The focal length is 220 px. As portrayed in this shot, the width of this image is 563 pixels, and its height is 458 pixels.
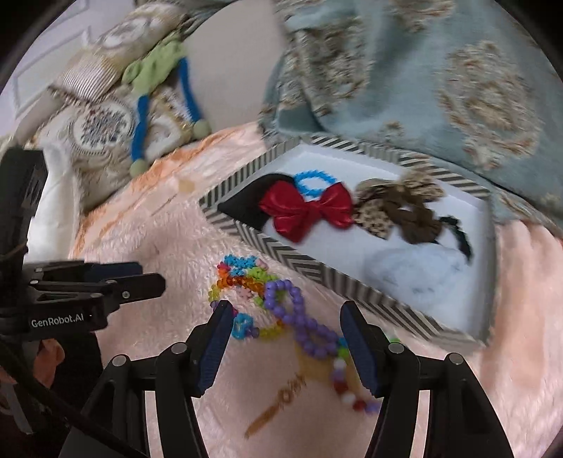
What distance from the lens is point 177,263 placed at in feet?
0.76

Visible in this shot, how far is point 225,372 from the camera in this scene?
14.7 centimetres

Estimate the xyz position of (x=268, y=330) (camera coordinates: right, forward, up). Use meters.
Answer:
(-0.012, 0.167, -0.065)

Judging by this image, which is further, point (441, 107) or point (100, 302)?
point (441, 107)

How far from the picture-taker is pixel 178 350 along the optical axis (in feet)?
0.22

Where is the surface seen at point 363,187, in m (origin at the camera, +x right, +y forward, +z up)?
(0.089, 0.224, 0.069)

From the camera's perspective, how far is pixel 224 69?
484 mm

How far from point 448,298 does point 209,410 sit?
220 mm

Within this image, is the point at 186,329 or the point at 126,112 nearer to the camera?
the point at 186,329

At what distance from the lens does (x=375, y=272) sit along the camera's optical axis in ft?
0.50

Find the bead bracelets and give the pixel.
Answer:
(282, 310)

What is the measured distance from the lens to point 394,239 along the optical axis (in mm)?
208

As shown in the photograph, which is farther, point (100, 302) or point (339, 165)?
point (339, 165)

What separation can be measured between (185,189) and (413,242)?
15.13 inches

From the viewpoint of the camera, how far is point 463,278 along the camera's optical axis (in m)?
0.16

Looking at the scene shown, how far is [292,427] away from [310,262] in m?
0.13

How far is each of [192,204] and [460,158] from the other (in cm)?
42.7

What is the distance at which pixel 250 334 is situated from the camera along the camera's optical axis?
0.17m
